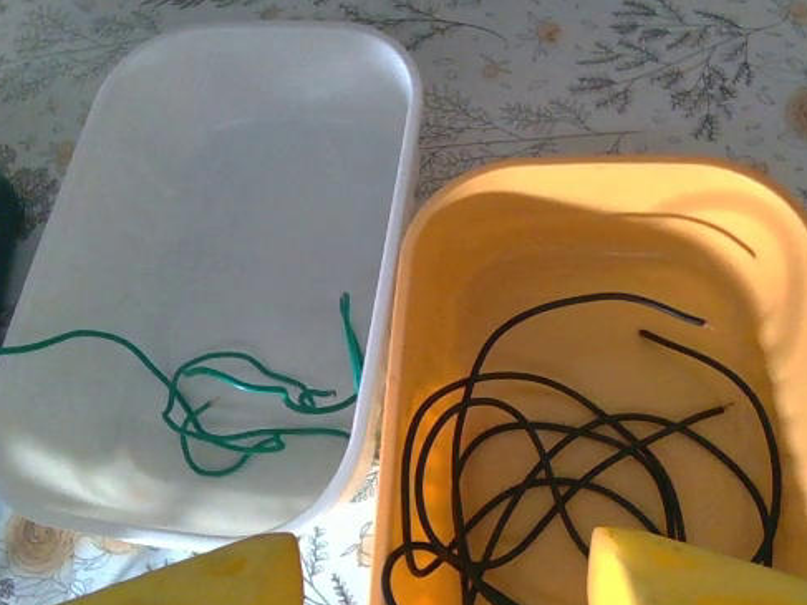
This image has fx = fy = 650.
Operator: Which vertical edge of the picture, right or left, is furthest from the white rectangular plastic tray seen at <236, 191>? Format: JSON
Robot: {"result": "right"}
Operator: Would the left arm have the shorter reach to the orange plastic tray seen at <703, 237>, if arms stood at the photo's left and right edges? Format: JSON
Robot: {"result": "no"}
